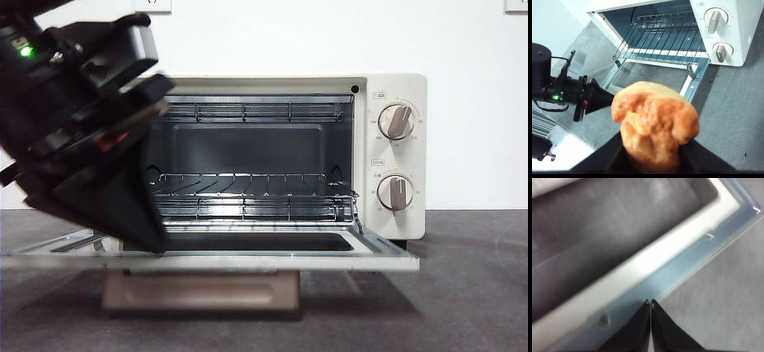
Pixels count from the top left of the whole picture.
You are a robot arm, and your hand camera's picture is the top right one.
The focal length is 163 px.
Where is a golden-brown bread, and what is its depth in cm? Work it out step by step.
Position in the image: (653, 127)
Opposite edges: (622, 141), (696, 112)
Span in the image = sqrt((696 - 622)^2 + (141 - 112)^2) = 79 px
Physical span: about 4.1 cm
Depth = focal length * physical span / span in the image = 163 * 4.1 / 79 = 8.5 cm
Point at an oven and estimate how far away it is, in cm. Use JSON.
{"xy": [735, 32], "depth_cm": 26.9}
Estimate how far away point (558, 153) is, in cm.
48.1
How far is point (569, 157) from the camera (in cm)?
45.2
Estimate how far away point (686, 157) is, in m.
0.077
